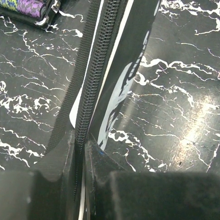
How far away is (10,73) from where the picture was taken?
0.476 meters

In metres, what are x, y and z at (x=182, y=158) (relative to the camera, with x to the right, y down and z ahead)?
(0.140, 0.096, 0.410)

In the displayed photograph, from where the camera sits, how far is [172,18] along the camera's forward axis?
0.444m

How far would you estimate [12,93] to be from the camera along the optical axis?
46.9cm

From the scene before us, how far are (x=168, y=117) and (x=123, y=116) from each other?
3.53 inches

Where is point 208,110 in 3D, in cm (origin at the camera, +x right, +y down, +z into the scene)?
(19.0, 0.1, 41.5)

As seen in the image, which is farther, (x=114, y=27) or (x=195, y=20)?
(x=195, y=20)

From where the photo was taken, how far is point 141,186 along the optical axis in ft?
0.109

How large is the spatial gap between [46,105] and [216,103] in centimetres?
35.5

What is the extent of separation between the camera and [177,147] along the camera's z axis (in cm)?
41.4

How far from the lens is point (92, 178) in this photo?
72mm

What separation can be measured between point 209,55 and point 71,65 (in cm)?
28.9

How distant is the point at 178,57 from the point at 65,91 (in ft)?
0.828

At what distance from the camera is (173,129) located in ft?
1.372

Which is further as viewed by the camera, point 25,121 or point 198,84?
point 25,121

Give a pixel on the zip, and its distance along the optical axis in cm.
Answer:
[93,82], 11.0 cm

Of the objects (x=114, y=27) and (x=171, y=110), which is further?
(x=171, y=110)

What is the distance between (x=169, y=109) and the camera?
0.424 m
